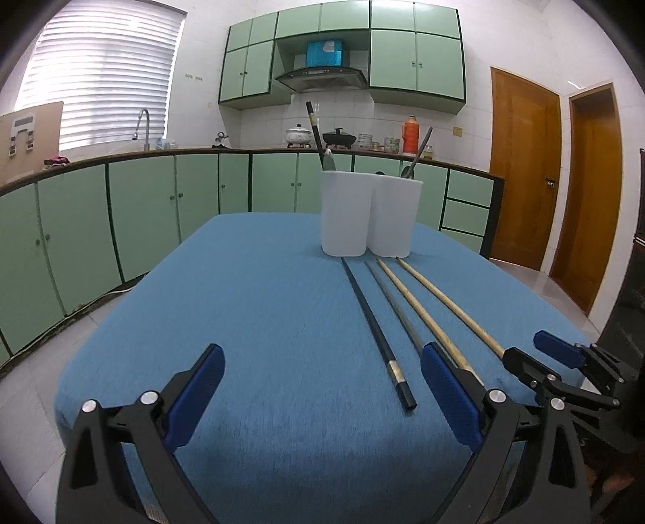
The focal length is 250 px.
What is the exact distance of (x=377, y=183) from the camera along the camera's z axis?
0.324m

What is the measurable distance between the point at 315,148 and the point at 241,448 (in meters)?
2.036

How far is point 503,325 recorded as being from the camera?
21.4 centimetres

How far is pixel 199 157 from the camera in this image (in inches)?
56.63

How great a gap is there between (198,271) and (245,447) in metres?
0.239

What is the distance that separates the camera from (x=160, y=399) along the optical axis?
2.38 inches

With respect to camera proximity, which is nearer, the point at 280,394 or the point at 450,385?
the point at 450,385

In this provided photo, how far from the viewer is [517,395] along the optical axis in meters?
0.130

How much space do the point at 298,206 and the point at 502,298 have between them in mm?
1939

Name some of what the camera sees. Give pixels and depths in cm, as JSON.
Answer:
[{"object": "black chopstick", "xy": [377, 331], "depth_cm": 20.1}, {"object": "blue table", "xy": [258, 323], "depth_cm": 20.6}]

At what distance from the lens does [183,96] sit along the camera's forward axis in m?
1.543

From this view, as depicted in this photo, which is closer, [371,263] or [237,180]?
[371,263]

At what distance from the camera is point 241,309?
0.220 metres

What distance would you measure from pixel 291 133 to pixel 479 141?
5.851 feet

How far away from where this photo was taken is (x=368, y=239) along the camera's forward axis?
383mm

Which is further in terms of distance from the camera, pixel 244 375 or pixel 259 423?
pixel 244 375

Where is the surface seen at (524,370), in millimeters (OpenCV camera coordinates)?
(147, 70, 125)

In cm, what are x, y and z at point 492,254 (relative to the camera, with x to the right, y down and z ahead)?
(176.0, -20.4, 211.7)
